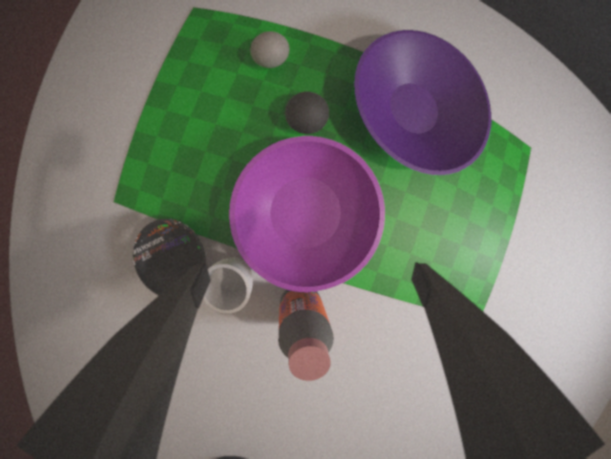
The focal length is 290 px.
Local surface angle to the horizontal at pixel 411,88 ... 1°
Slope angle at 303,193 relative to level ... 0°
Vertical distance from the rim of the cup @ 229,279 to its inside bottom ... 4.6 cm
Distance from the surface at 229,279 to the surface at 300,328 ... 11.3 cm
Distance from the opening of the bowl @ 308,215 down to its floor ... 3.9 cm
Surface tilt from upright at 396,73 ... 53°
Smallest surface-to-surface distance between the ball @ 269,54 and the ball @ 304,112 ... 4.1 cm
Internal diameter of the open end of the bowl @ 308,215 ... 13.1 cm
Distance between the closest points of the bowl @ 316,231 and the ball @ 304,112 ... 1.2 cm
